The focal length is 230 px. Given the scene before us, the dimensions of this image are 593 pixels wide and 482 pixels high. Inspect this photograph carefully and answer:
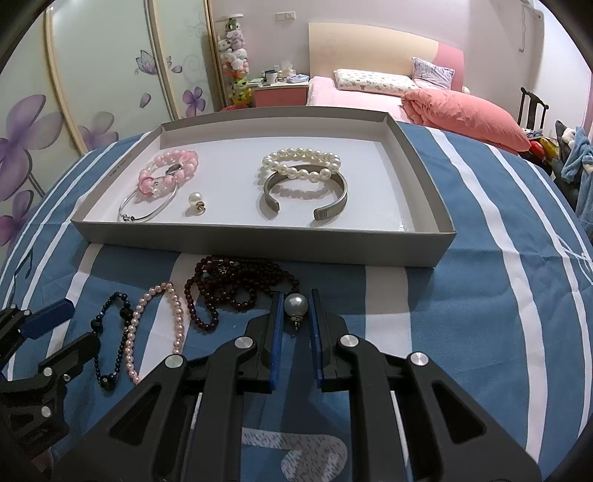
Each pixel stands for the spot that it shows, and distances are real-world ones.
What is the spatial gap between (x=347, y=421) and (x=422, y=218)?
0.145 metres

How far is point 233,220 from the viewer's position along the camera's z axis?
172 millimetres

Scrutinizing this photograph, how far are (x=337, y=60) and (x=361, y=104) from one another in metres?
0.804

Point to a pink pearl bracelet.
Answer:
[178, 315]

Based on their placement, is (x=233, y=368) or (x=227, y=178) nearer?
(x=233, y=368)

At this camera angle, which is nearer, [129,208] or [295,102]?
[129,208]

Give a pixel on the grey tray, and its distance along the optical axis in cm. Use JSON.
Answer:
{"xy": [259, 241], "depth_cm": 12.9}

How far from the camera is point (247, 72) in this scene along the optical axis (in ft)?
5.274

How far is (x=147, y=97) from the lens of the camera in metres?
0.962

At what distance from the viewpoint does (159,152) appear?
10.80 inches

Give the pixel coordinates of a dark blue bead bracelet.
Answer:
(111, 334)

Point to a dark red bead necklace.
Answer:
(230,286)

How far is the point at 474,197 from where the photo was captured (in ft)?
0.601

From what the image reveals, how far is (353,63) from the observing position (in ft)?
4.920

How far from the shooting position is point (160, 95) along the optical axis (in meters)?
1.071

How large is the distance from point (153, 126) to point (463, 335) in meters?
1.600

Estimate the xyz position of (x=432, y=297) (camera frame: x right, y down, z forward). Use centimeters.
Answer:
(8.6, 3.6, 12.4)

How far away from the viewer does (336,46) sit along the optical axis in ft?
4.595

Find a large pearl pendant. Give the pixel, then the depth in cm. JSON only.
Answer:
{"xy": [295, 305], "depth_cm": 11.8}

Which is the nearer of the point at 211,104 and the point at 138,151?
the point at 138,151

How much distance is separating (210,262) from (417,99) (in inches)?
52.46

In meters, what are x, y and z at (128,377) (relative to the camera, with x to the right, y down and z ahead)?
(-0.107, 0.087, 0.095)
